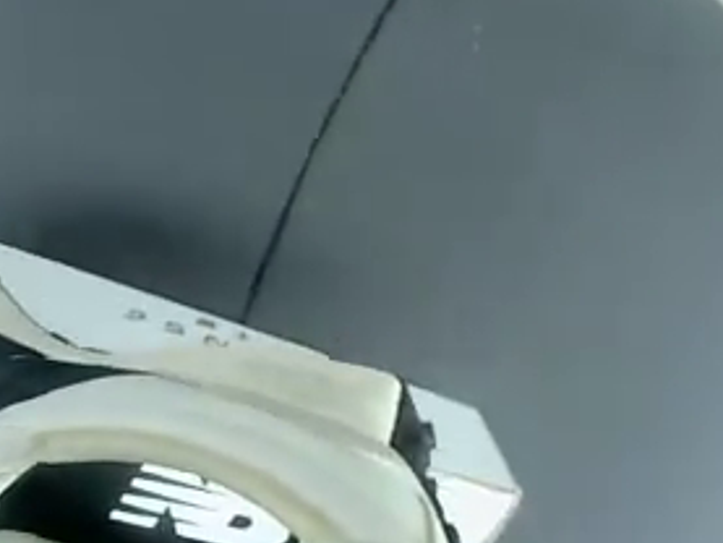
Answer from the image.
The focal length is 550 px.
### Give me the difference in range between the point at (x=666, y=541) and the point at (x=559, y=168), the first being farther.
~93mm

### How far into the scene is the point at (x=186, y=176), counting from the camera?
~331mm

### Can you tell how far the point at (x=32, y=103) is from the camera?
~309mm

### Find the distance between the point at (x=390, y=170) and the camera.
~340mm

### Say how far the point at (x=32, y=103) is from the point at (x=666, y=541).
~659mm

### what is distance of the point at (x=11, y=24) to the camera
~293mm

